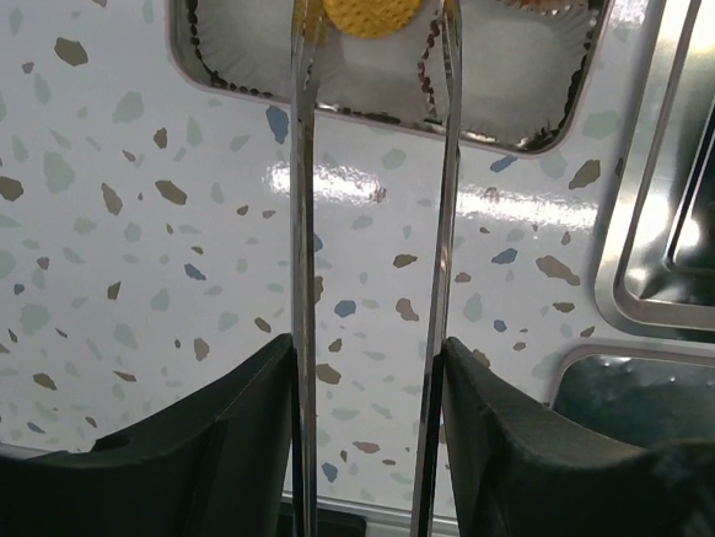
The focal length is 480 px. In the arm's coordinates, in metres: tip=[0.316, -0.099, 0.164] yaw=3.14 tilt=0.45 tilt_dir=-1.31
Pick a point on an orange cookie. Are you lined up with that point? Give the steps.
Orange cookie: pixel (371, 1)
Spot straight below the gripper: (409, 205)
Error right in the picture ≈ -0.017 m
Error up in the picture ≈ 0.105 m
Picture right, in the arm's axes = (cos(yaw), sin(yaw)) = (cos(3.14), sin(3.14)) = (-1.000, 0.002)
Picture up, in the arm's axes = (-sin(yaw), cos(yaw)) = (-0.002, -1.000)
Move = error right · picture right + error up · picture up = -0.017 · (-1.000, 0.002) + 0.105 · (-0.002, -1.000) = (0.017, -0.105) m
Goal = tip + move = (0.316, -0.099) + (0.017, -0.105) = (0.333, -0.204) m
Length of the move = √(0.017² + (-0.105)²) = 0.106 m
Lined up (within 0.02 m)? 0.106 ≥ 0.02, so no
